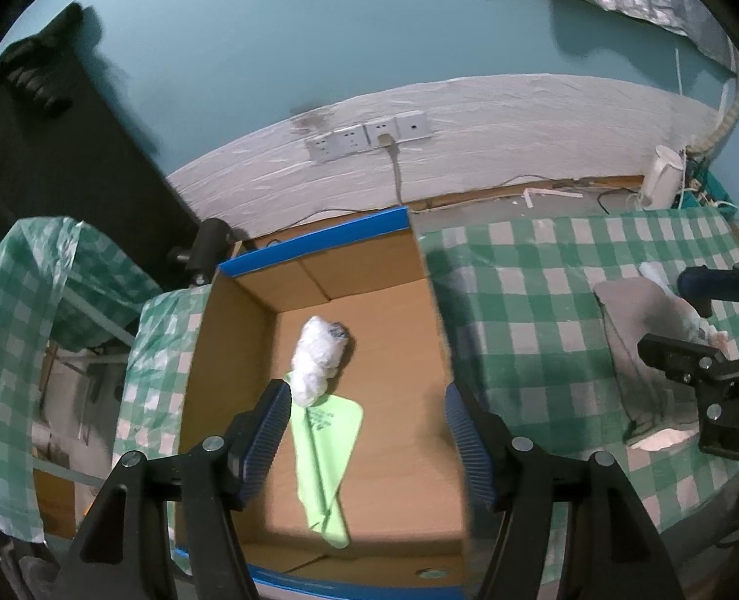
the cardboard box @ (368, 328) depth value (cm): 34
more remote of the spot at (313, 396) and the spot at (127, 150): spot at (127, 150)
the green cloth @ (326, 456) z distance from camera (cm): 27
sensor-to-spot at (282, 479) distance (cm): 27
